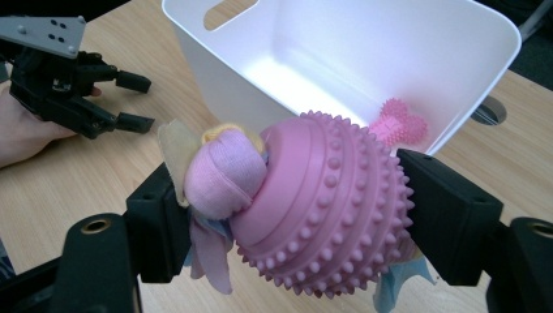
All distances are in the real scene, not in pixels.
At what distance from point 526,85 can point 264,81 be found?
34.6 cm

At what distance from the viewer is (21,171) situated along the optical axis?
341mm

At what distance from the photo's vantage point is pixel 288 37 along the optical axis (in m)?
0.393

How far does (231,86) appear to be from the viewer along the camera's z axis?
22.9cm

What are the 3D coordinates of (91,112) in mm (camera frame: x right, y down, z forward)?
(-199, -47, 305)

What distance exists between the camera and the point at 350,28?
32.7cm

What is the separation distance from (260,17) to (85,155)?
276 millimetres

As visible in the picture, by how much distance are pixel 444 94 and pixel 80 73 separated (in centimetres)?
39.7

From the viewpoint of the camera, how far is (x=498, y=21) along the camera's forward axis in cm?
21.9

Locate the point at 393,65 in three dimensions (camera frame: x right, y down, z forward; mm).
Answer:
(132, -102, 318)

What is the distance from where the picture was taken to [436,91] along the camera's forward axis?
29.1cm

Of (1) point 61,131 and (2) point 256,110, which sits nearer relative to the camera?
(2) point 256,110

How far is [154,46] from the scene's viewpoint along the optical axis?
1.438ft

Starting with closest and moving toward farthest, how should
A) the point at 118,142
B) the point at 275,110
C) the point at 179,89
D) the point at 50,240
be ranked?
the point at 275,110, the point at 50,240, the point at 118,142, the point at 179,89

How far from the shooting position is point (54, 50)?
0.827 ft

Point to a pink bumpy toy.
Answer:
(326,209)

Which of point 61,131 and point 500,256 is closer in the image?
point 500,256

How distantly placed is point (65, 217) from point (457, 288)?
40.5 cm
